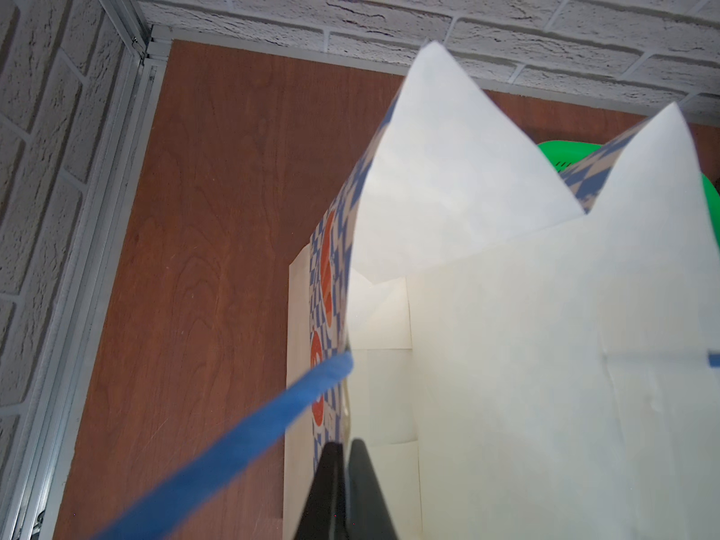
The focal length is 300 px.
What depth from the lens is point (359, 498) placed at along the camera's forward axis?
2.58 inches

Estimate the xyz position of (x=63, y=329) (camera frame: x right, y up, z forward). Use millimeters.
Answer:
(-358, -67, 345)

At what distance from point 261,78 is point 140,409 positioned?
440mm

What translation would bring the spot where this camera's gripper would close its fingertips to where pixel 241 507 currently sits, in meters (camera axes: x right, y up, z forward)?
(-0.122, -0.186, 0.218)

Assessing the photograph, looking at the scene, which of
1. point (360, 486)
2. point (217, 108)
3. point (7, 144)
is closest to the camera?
point (360, 486)

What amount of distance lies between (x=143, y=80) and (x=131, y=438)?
1.504ft

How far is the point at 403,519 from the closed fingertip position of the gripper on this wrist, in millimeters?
193

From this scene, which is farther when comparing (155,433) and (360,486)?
(155,433)

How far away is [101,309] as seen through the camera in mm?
351

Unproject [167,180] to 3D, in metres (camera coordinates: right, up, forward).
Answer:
(-0.254, 0.110, 0.389)

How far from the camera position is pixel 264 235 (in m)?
0.389

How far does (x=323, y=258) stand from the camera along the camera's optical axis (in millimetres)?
101

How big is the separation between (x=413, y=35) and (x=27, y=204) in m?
0.533

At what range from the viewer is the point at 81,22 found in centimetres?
36.4

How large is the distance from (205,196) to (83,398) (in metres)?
0.261

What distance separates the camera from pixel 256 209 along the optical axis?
0.396 m

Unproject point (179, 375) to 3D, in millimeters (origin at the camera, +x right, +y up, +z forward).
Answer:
(-206, -113, 332)

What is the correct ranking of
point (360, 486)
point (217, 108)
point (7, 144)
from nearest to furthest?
point (360, 486)
point (7, 144)
point (217, 108)

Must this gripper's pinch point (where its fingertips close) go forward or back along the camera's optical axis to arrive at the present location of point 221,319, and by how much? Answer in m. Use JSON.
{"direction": "forward", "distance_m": 0.260}

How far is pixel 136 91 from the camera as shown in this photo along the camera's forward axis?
437mm

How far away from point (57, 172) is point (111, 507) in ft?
1.178

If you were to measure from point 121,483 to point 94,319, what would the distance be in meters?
0.176

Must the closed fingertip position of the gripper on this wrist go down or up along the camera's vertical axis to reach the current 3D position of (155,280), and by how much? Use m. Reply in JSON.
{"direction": "up", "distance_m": 0.041}

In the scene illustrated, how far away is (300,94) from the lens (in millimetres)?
452

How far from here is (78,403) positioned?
32.4cm

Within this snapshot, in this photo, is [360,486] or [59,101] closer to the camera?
[360,486]

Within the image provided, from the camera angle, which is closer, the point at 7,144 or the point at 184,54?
the point at 7,144
